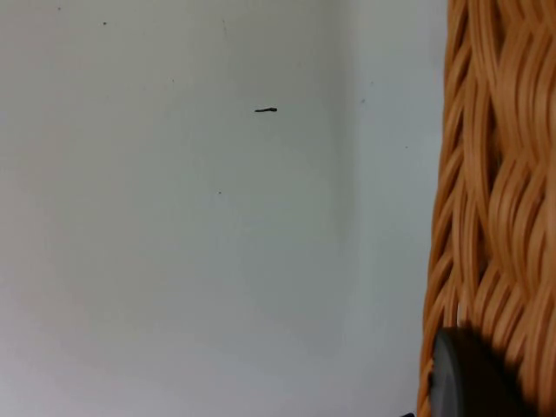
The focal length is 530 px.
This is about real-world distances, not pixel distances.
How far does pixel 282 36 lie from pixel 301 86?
0.101 ft

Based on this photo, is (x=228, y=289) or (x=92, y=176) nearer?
(x=92, y=176)

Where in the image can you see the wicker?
(495, 174)

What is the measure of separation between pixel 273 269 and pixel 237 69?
0.13m

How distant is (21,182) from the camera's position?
27.6 cm

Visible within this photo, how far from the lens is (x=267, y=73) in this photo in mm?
319

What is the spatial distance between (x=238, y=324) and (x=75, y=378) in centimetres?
9.9

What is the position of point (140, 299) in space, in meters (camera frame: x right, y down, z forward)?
(-0.082, 0.047, 0.311)

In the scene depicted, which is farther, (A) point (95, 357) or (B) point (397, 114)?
(B) point (397, 114)

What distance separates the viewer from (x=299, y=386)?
1.198ft

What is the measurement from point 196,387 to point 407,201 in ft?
0.62

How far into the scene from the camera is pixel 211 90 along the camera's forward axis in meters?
0.31

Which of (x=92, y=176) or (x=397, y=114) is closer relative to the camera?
(x=92, y=176)

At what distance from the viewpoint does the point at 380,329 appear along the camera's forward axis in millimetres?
385

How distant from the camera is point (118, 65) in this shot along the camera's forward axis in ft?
0.94

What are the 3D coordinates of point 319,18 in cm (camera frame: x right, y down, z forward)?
(2.3, -12.2, 32.7)

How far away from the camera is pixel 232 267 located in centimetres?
33.1

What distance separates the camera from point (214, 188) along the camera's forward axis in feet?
1.04
